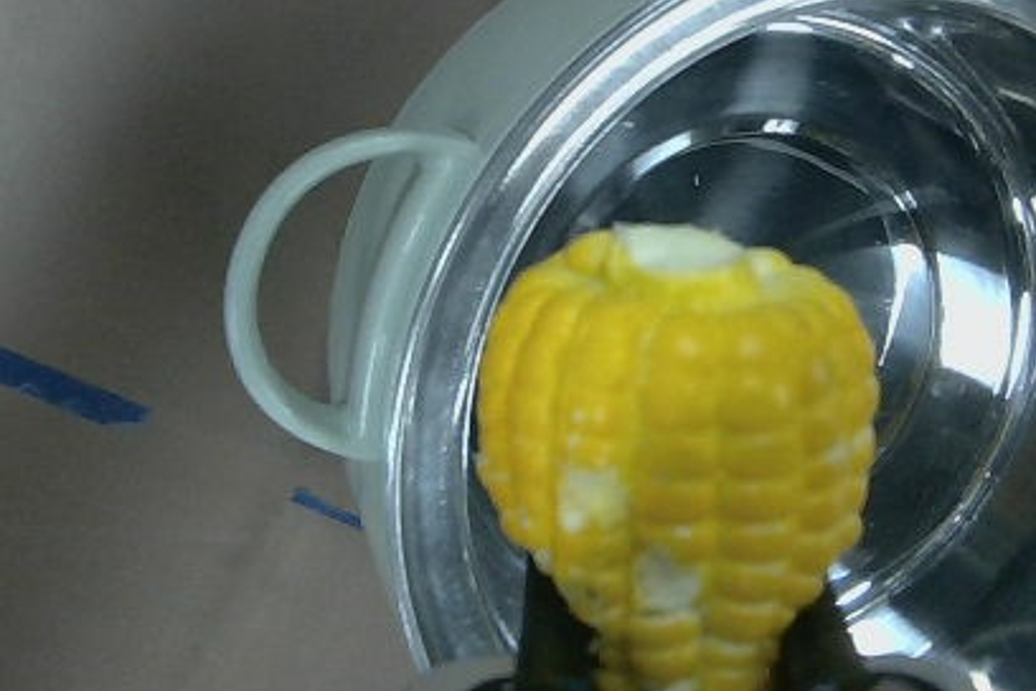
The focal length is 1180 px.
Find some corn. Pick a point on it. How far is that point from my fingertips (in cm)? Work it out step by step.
Where the fingertips would meet: pixel (667, 607), depth ≈ 16.0 cm
Corn: pixel (679, 395), depth ≈ 12.4 cm
Ahead = object depth - fingertip depth = 12.4 - 16.0 = -3.6 cm
Right of the fingertips ≈ -0.1 cm
Down from the fingertips ≈ -3.5 cm
Straight-line distance = √(ahead² + right² + down²) = √((-3.6)² + (-0.1)² + (-3.5)²) = 5.0 cm
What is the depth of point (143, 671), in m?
0.37
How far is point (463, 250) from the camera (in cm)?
23.8
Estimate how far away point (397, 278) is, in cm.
24.3
